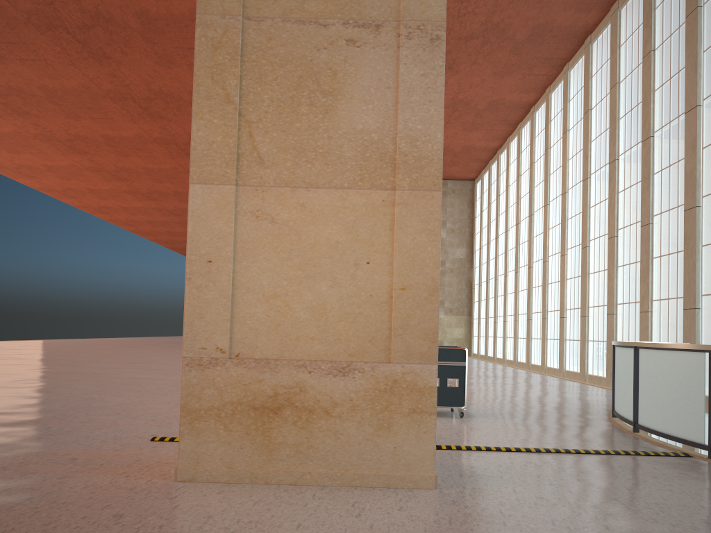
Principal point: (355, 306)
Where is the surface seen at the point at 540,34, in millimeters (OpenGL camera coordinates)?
(9489, 13976, -31507)

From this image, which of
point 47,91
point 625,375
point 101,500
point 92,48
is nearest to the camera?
point 101,500

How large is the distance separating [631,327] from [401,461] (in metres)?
21.9

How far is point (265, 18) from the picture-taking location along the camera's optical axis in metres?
7.46

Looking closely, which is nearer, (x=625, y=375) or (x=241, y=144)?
(x=241, y=144)

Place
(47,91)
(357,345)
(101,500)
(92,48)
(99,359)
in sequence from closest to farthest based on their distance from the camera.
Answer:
(101,500) → (357,345) → (99,359) → (92,48) → (47,91)

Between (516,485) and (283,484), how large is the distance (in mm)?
2811

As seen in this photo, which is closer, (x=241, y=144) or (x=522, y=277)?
(x=241, y=144)

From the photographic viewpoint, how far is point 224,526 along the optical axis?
18.4 ft

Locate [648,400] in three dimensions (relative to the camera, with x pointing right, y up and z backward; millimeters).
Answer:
(5386, -1718, -11307)

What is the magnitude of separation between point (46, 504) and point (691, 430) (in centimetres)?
930

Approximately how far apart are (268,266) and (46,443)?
4.80 m

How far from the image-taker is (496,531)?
568 cm

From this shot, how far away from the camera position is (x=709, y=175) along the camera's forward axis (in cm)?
2059

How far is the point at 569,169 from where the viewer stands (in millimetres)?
34274

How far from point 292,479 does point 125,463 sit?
2444mm

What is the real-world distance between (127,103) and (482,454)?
41.7 m

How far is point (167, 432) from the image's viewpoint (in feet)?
34.5

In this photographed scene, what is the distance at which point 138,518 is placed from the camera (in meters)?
5.75

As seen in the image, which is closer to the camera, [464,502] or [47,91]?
[464,502]

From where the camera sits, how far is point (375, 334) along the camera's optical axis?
24.0 ft

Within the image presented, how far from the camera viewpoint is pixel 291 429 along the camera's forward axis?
723cm

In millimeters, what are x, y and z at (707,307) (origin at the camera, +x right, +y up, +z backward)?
(11728, -34, -20490)
